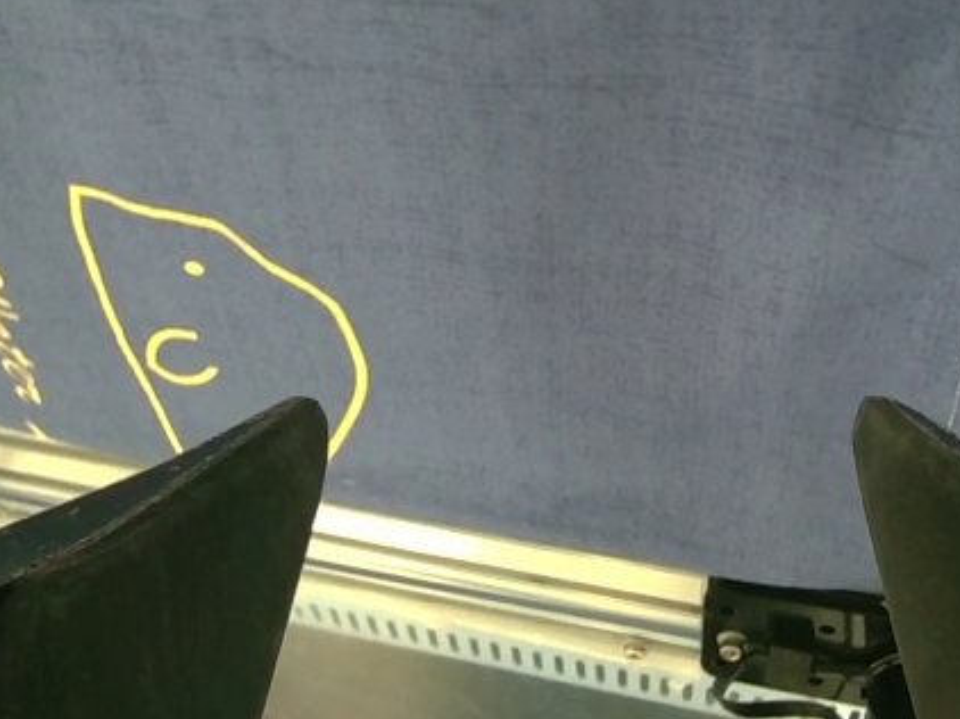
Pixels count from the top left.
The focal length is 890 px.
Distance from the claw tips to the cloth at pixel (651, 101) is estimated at 109 mm.
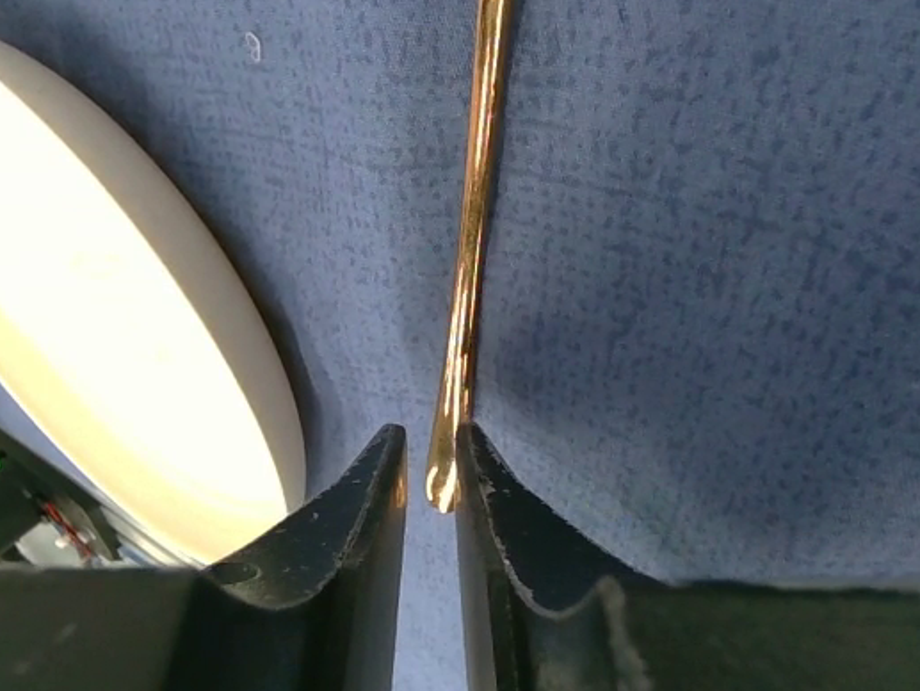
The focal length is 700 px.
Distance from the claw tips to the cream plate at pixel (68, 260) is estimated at 161 mm.
